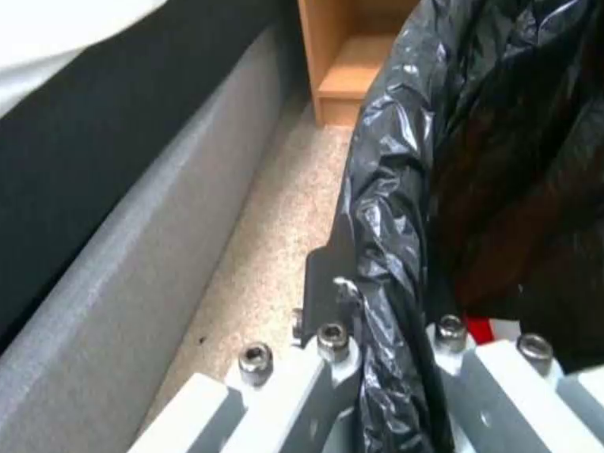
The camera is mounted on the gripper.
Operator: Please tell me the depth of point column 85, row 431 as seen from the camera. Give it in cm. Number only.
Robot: 40.4
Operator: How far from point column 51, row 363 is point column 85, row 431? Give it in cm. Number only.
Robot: 8.0
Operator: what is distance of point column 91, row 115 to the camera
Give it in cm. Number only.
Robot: 38.3
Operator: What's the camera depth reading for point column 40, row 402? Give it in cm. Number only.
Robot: 35.5
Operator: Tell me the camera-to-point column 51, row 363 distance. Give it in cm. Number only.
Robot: 35.9
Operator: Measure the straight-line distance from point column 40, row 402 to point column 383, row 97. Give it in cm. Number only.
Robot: 37.5
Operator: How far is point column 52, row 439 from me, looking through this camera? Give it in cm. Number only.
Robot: 37.1
